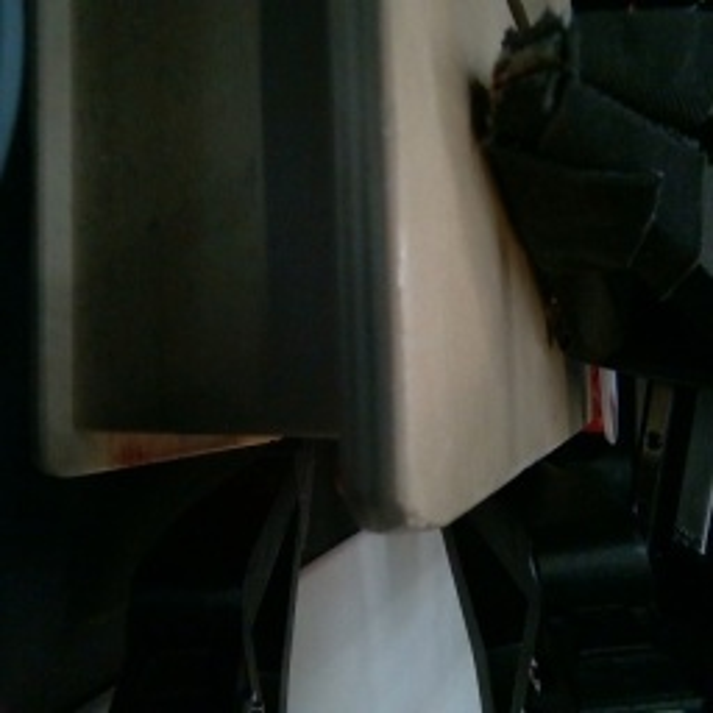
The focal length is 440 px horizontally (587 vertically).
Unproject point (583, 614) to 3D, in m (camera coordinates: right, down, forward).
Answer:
(0.037, 0.032, 0.071)

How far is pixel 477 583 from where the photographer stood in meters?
0.109

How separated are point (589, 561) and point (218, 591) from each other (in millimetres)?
61

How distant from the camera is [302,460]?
11.8 cm

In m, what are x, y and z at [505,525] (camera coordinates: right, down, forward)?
(0.028, 0.024, 0.082)

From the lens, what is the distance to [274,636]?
0.339 ft

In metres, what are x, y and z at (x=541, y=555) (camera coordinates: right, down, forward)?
(0.031, 0.025, 0.072)

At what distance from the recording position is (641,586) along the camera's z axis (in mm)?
72

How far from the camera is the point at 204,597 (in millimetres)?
70

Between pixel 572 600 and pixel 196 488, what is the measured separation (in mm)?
100

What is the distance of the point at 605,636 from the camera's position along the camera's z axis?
6.9 cm

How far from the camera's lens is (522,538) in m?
0.075

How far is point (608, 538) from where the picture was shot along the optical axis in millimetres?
73

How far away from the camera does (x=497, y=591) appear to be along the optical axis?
0.351 feet
